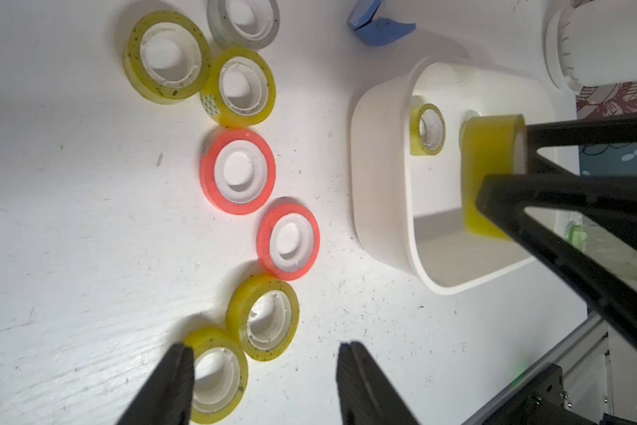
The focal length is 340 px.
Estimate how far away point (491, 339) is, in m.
0.40
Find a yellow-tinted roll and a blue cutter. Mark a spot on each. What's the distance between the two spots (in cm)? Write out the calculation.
Yellow-tinted roll: pixel (265, 337), depth: about 23.2 cm
Blue cutter: pixel (383, 31), depth: about 28.5 cm
Offset across the image: about 23.5 cm
Depth offset = 28.5 - 23.2 = 5.3 cm
Total distance = sqrt(offset across the image^2 + depth offset^2) = sqrt(23.5^2 + 5.3^2) = 24.1 cm
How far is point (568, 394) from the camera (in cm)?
50.4
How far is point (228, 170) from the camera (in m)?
0.23
